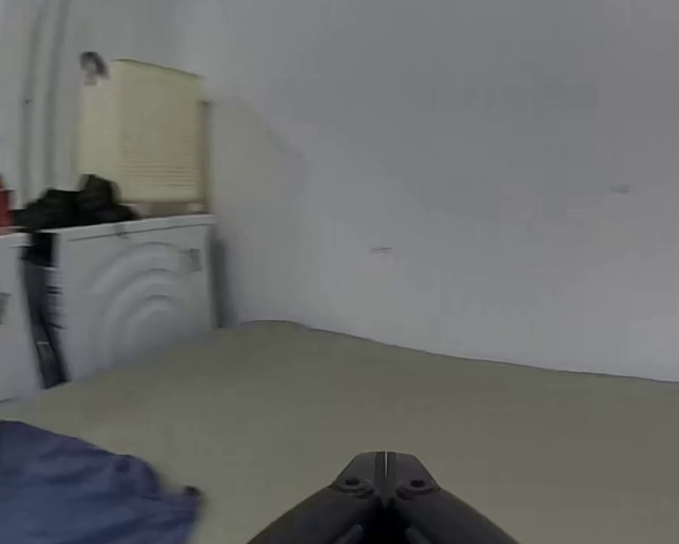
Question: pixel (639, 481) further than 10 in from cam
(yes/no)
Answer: Yes

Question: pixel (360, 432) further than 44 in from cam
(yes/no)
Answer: No

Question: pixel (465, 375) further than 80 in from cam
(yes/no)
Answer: No

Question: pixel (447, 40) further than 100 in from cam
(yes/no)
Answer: No

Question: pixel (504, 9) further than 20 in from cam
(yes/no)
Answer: Yes

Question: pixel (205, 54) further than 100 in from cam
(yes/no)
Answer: No

